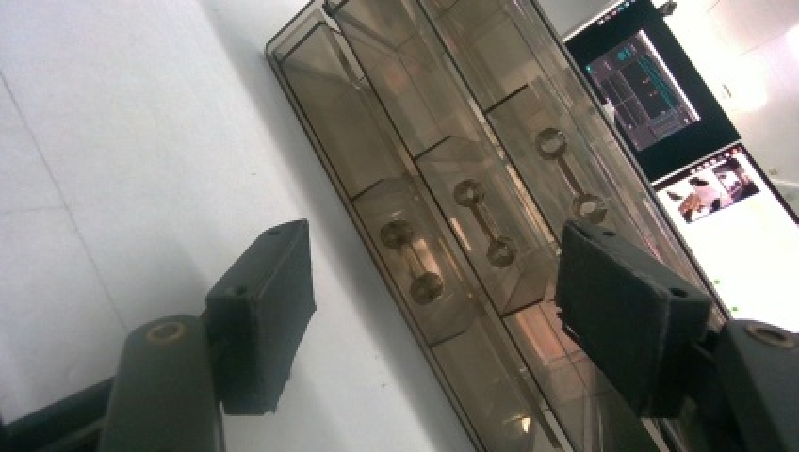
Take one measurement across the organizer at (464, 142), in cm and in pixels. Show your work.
True size ≈ 10.2 cm
Opposite edges: (385, 279), (623, 149)
Size in the image = √((623 - 385)² + (279 - 149)²) = 271 px
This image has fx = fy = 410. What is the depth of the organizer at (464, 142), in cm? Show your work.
Distance from the camera = focal length · true size / size in the image = 410 · 10.2 / 271 = 15.4 cm
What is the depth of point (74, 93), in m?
0.105
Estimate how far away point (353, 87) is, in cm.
17.3
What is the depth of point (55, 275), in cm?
8.3
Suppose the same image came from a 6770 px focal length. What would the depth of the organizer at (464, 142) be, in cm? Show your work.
Distance from the camera = focal length · true size / size in the image = 6770 · 10.2 / 271 = 254.8 cm
